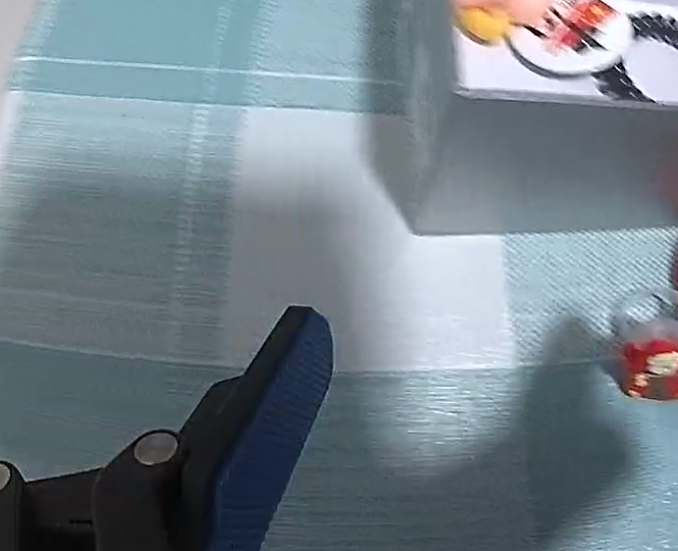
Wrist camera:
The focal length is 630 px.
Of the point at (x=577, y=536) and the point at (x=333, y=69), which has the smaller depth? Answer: point at (x=577, y=536)
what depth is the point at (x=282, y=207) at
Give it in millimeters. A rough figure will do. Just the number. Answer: 168
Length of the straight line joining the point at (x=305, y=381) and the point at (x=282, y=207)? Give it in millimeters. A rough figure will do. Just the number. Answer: 71
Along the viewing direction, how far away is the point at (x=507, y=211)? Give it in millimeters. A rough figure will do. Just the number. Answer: 154
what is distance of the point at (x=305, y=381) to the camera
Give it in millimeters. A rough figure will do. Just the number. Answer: 107
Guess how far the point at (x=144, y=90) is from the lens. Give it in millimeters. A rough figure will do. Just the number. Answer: 178
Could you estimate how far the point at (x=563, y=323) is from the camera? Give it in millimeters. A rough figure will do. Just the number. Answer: 159
